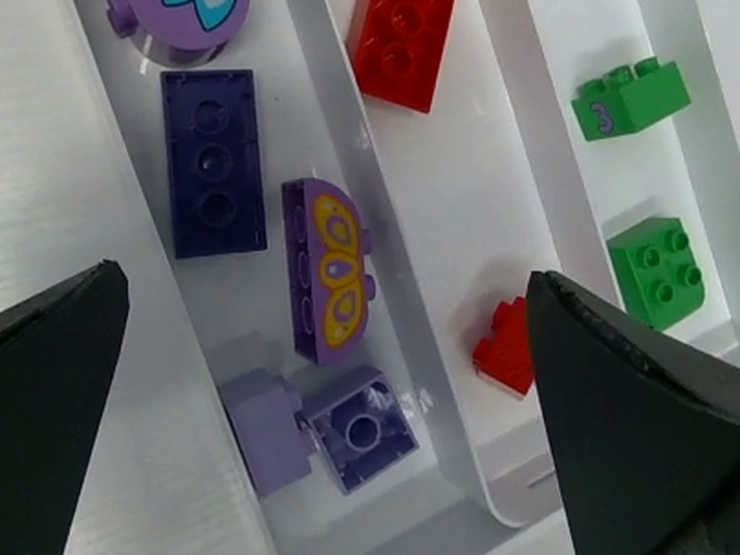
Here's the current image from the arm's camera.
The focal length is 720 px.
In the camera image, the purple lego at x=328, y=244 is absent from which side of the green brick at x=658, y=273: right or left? right
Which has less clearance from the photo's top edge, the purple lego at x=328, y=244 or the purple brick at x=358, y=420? the purple lego
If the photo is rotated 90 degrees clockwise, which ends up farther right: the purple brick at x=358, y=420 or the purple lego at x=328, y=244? the purple lego
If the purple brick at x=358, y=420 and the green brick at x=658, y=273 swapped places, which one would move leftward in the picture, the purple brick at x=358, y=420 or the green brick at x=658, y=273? the green brick
